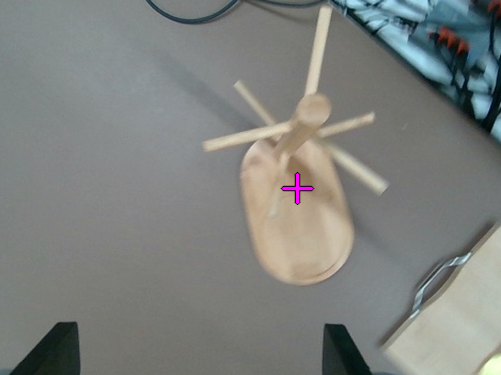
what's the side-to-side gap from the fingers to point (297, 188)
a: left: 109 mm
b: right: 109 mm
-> b
